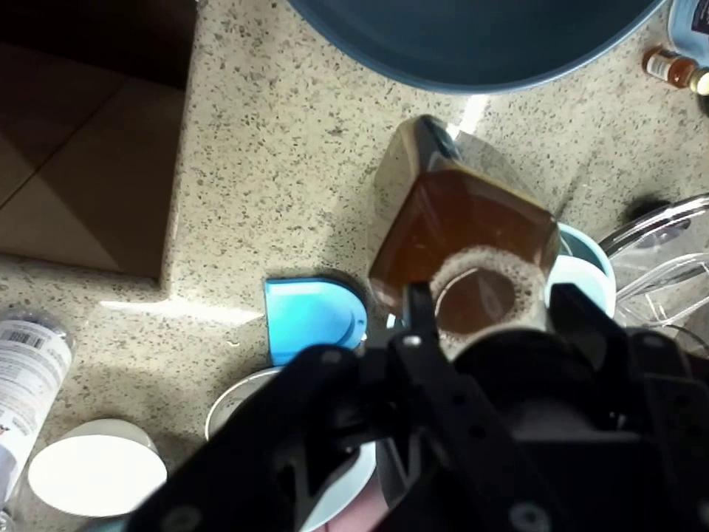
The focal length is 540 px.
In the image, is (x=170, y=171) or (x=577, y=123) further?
(x=170, y=171)

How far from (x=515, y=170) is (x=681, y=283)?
233 mm

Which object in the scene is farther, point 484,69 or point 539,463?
point 484,69

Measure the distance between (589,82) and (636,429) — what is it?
0.451 m

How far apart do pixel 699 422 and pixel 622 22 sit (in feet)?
1.059

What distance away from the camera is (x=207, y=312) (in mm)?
557

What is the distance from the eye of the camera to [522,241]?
0.179m

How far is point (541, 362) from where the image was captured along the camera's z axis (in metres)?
0.126

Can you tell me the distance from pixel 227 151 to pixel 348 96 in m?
0.113

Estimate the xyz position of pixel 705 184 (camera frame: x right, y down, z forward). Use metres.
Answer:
(0.367, -0.085, 0.538)

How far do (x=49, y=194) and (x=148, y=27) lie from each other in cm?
62.0

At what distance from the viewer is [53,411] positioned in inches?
23.76

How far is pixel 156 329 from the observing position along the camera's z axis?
1.844ft

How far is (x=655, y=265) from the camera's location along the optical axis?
0.490 m

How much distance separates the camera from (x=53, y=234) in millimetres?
610

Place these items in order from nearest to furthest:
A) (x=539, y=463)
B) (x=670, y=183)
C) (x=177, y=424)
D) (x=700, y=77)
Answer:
(x=539, y=463), (x=700, y=77), (x=670, y=183), (x=177, y=424)

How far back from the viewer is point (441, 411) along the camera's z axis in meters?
0.094

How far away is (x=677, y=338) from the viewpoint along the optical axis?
0.624 m

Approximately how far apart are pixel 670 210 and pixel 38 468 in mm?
643

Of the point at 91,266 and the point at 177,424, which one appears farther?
the point at 177,424

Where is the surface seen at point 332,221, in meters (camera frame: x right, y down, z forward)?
(-0.020, -0.042, 0.517)

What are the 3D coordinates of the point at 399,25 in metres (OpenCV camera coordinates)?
(0.030, -0.160, 0.358)

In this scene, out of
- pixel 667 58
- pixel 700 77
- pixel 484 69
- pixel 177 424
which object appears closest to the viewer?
pixel 484 69
